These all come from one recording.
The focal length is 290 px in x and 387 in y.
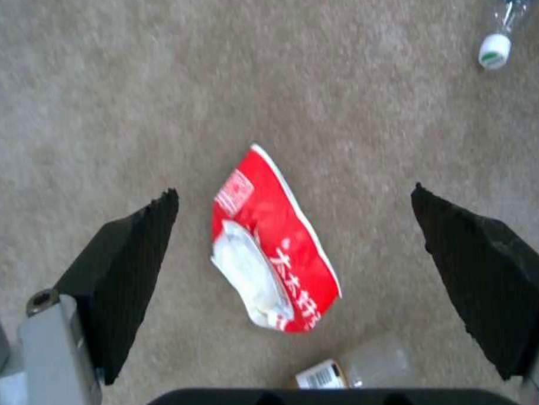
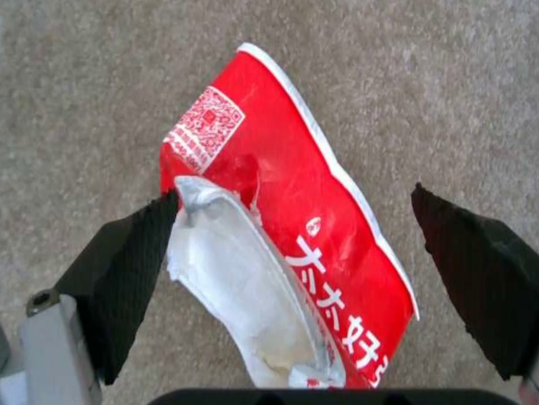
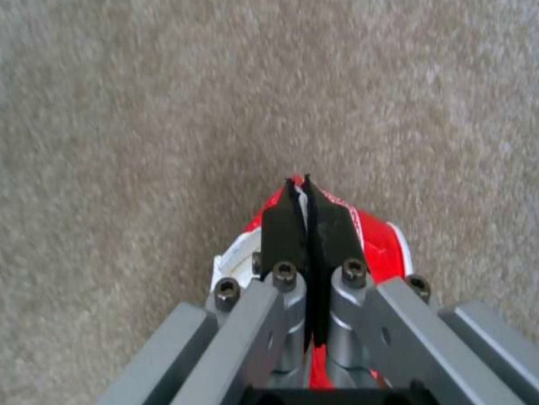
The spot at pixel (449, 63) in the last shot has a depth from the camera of 8 in.
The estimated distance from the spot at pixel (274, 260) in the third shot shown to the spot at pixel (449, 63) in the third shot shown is 7 in.
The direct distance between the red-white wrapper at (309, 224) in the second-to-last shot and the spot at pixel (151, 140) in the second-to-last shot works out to 4 in.
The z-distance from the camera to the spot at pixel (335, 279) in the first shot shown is 13 in.
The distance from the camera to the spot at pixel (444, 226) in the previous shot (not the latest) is 4 in.
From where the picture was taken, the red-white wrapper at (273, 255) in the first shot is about 12 in away.
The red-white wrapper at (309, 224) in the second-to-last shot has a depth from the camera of 6 in.
